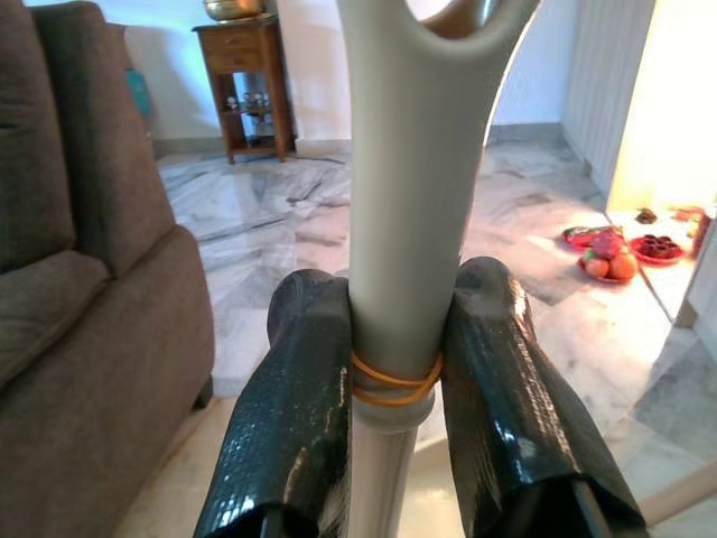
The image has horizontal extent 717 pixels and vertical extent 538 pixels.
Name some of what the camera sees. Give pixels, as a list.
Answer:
- orange rubber band (394, 381)

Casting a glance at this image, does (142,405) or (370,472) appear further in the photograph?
(142,405)

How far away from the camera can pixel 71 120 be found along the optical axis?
73.8 cm

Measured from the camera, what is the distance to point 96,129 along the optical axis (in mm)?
752

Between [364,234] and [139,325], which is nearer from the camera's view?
[364,234]

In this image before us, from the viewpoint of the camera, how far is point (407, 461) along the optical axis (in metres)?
0.122

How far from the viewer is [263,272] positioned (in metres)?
1.517

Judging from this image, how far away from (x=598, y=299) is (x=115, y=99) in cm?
121.2

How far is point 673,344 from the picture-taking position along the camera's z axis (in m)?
1.076

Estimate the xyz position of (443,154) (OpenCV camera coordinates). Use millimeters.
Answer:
(12, -16, 65)

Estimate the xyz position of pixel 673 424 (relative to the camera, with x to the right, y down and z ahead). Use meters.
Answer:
(0.619, 0.317, 0.902)

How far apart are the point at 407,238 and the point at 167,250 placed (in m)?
0.832

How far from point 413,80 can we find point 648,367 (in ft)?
3.902

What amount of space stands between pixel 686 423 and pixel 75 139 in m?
1.232

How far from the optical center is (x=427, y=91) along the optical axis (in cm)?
6.1

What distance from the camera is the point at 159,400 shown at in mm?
802

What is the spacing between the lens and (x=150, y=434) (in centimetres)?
78.8
